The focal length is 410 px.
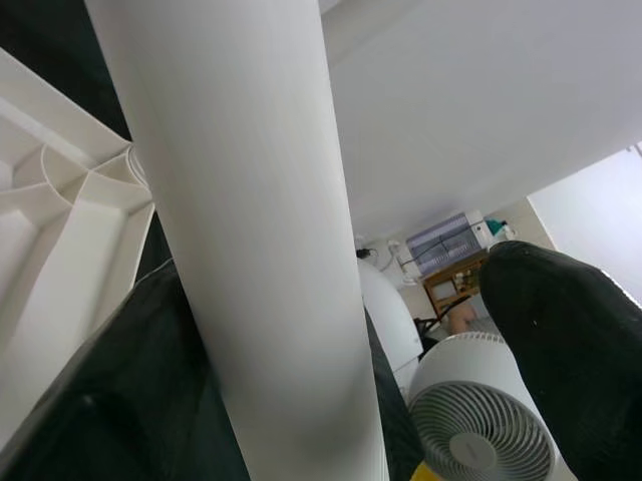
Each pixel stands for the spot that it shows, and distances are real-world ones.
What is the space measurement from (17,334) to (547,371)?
0.270 m

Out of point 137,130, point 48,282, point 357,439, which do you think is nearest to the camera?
point 137,130

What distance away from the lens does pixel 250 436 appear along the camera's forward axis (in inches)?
3.15

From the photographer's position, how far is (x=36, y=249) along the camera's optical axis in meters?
0.259

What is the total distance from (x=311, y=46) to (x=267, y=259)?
0.108 ft

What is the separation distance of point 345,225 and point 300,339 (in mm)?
21

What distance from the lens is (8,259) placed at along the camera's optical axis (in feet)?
0.803

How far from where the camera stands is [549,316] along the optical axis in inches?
2.82

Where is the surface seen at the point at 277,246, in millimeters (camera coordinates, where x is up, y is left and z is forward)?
(-2, 8, 63)

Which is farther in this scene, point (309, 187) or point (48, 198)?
point (48, 198)

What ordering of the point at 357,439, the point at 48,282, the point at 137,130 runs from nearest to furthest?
the point at 137,130 < the point at 357,439 < the point at 48,282

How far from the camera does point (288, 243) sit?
0.064 metres

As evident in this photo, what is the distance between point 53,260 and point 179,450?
0.255 m

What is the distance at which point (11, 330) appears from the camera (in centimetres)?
23.0

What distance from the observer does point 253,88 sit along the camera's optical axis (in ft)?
0.188

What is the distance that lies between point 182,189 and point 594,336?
0.067 metres

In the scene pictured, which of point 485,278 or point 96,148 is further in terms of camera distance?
point 96,148

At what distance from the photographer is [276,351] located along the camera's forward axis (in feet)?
0.229

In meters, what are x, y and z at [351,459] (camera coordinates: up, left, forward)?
(-0.045, -0.005, 0.082)

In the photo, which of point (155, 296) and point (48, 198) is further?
point (48, 198)

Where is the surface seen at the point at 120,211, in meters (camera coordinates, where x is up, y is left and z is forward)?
(0.019, 0.167, 0.326)

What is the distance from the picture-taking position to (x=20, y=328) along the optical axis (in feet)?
0.765

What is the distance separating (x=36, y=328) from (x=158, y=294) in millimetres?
226
